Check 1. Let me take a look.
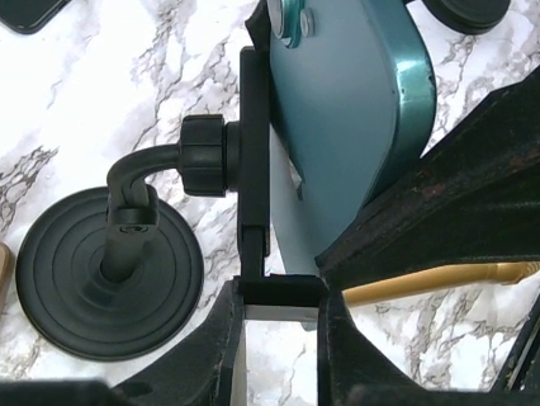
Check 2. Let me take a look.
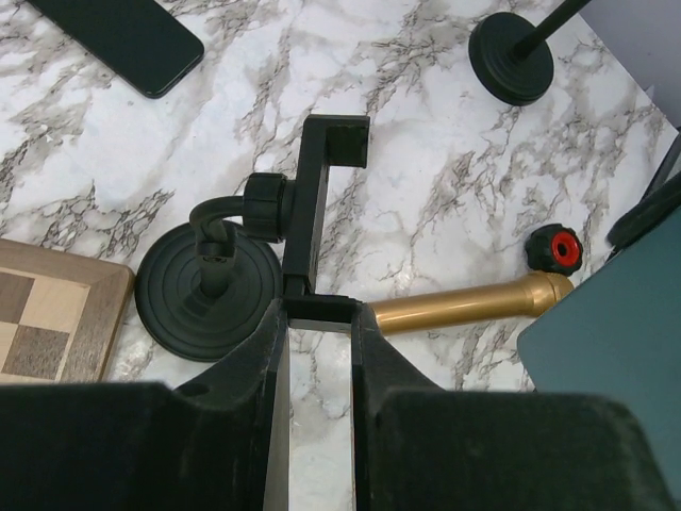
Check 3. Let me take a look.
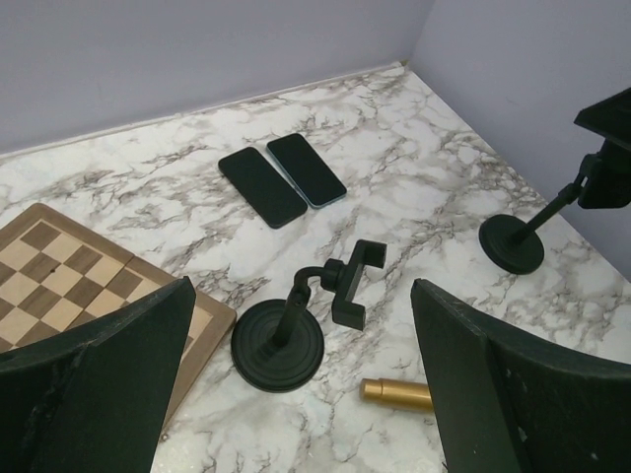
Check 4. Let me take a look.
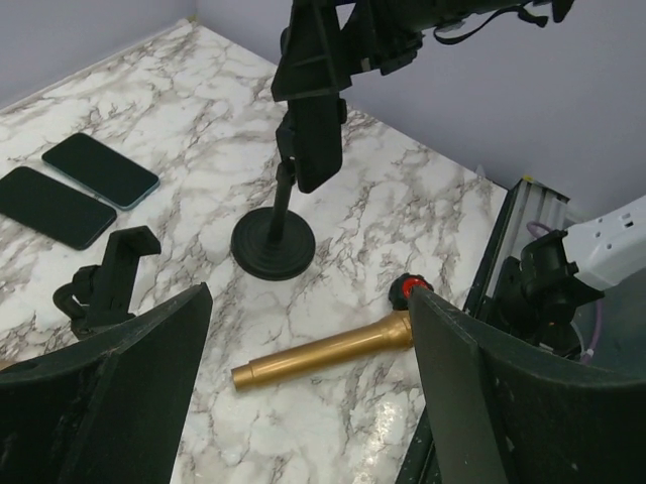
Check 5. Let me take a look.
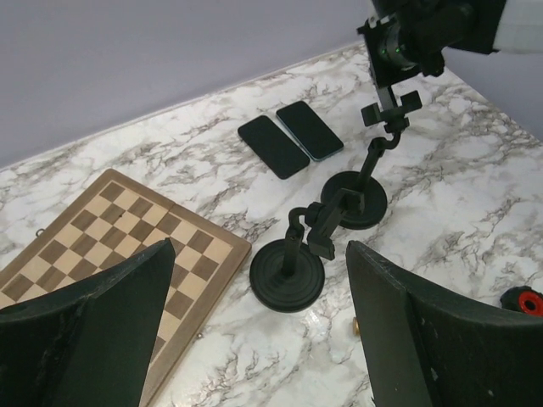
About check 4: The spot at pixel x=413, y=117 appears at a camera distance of 75.4 centimetres.
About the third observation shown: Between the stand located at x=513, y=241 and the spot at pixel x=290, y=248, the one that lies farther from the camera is the stand located at x=513, y=241.
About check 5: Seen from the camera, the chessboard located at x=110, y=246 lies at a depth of 49.1 centimetres.
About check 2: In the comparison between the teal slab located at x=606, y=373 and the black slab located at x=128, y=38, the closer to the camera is the teal slab.
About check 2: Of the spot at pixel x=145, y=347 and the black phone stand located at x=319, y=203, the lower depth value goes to the black phone stand located at x=319, y=203.
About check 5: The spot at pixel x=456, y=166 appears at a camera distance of 62.2 centimetres.
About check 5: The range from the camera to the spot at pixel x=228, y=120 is 66.5 centimetres.
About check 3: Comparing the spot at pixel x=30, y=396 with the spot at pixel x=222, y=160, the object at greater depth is the spot at pixel x=222, y=160.
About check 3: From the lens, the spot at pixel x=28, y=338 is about 39.0 centimetres away.
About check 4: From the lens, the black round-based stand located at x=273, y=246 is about 51.7 centimetres away.
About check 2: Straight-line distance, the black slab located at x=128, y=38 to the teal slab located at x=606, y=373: 40.0 centimetres.
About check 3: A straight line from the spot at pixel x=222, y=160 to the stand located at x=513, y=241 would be 48.7 centimetres long.
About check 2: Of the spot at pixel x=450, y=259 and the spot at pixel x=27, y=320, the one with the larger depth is the spot at pixel x=450, y=259.
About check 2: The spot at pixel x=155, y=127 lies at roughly 34.2 centimetres from the camera.
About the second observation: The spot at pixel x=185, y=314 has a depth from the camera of 31.1 centimetres.
